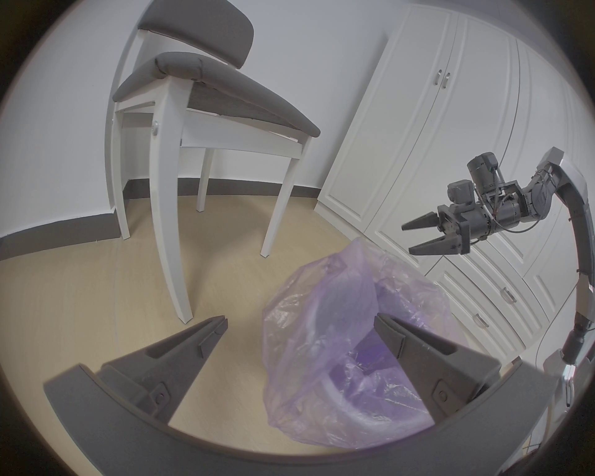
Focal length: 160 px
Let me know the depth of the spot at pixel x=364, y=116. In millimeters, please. 744
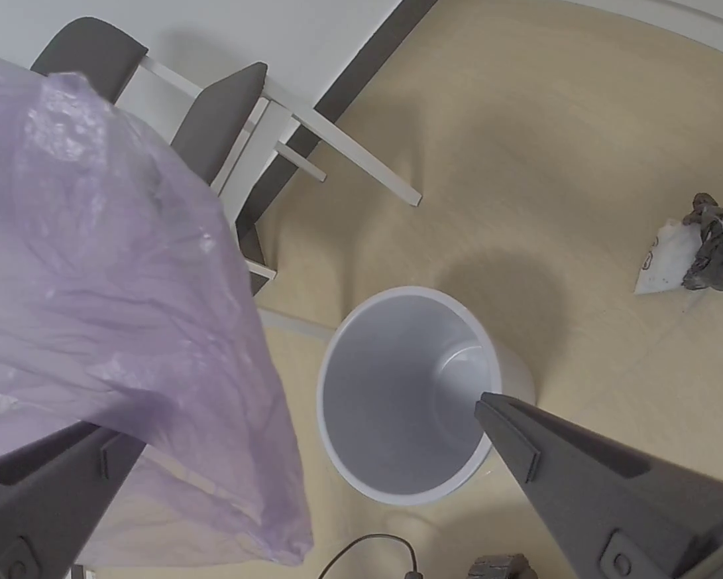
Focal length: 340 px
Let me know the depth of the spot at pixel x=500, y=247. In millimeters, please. 575
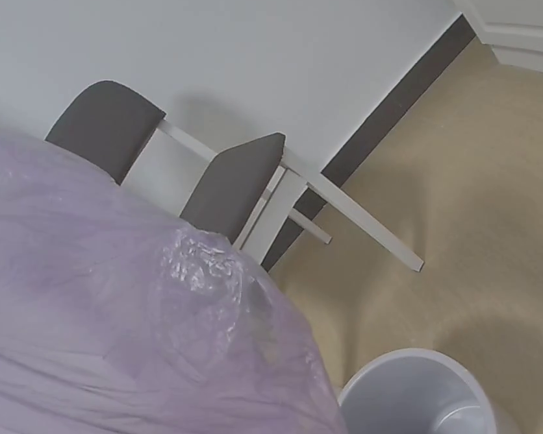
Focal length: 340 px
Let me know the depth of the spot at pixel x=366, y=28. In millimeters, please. 945
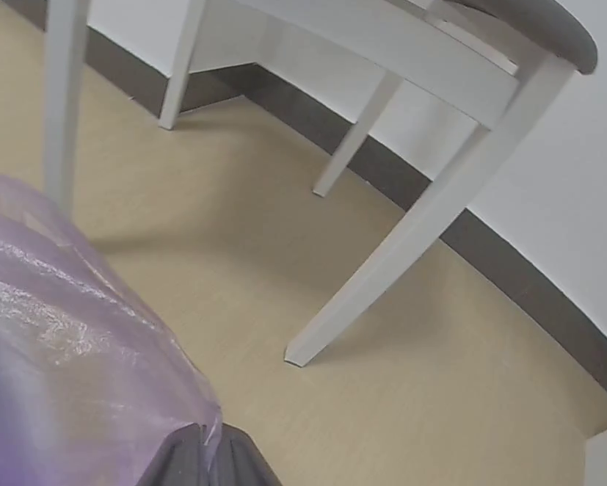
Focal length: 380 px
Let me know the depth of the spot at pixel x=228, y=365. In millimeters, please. 430
